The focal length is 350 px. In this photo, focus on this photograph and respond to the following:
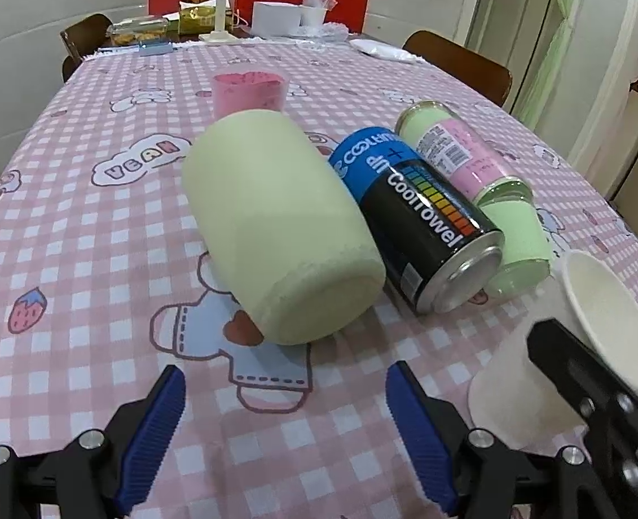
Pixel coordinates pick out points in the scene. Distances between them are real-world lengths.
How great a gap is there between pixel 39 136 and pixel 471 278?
0.41m

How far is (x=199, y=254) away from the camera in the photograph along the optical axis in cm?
19.7

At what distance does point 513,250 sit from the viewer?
0.19 meters

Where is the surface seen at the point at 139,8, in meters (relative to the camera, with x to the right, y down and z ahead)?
(-0.558, -0.847, 0.808)

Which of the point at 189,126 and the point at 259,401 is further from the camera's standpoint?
the point at 189,126

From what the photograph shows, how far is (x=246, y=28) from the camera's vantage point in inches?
29.15

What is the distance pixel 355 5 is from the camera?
912 mm

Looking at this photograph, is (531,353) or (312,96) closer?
(531,353)

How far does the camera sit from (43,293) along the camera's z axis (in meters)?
0.15

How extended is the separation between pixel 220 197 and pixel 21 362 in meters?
0.14

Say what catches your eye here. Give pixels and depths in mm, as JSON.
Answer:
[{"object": "pink checked tablecloth", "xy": [67, 252], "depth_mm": 178}, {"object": "pale green roll", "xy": [281, 229], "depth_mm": 131}, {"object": "pink cup", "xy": [250, 94], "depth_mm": 240}]

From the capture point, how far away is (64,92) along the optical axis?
0.36m

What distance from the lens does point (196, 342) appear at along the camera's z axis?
0.16 meters

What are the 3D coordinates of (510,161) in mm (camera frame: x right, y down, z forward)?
(266, -137, 415)

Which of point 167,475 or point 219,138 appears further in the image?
point 219,138

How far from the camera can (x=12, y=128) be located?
2.775 feet

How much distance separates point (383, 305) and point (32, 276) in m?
0.22

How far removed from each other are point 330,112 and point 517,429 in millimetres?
369
